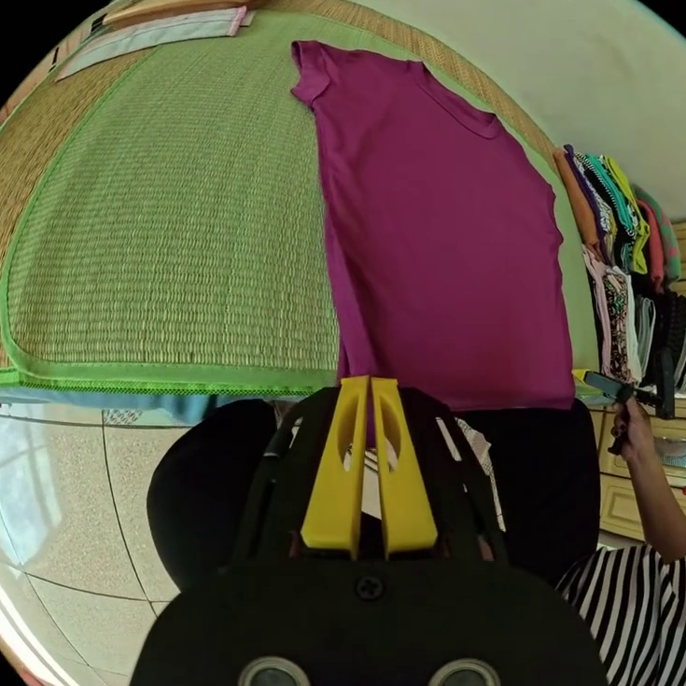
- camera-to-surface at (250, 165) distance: 25.2 centimeters
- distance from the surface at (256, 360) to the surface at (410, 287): 20.3 centimeters
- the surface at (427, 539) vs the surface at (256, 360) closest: the surface at (427, 539)
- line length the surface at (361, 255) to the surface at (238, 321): 15.4 centimeters
